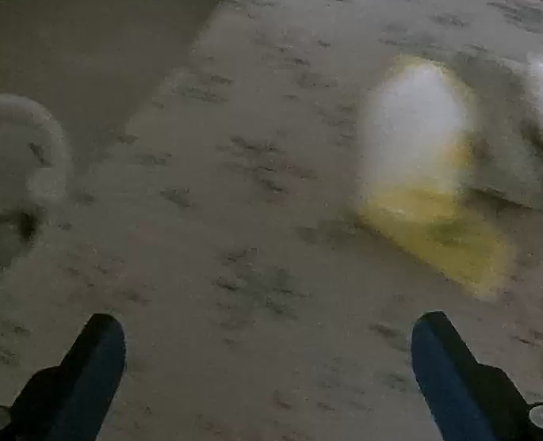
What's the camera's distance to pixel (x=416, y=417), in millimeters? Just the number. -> 200
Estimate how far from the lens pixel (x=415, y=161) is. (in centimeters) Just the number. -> 20.0
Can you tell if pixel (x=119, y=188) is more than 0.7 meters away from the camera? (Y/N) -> N.
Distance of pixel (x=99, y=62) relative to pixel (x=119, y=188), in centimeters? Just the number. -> 58.7
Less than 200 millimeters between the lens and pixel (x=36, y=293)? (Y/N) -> N.
